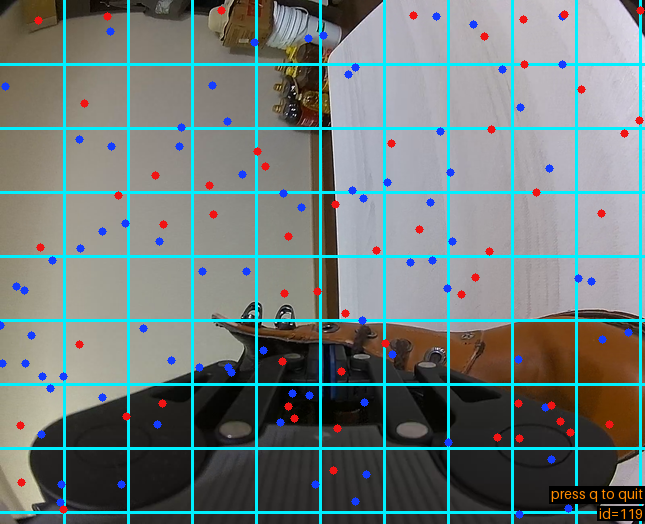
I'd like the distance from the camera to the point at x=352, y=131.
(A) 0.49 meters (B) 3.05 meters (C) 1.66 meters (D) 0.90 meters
A
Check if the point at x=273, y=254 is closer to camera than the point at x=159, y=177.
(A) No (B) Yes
A
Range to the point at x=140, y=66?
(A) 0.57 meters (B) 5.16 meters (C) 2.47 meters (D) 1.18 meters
D
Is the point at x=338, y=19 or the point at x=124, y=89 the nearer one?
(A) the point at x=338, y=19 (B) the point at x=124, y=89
B
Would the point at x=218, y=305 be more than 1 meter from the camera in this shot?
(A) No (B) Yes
B
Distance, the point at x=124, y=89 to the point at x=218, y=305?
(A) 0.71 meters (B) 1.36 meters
B
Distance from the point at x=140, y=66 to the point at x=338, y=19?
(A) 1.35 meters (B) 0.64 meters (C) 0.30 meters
A
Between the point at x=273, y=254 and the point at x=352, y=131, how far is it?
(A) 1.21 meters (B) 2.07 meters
A
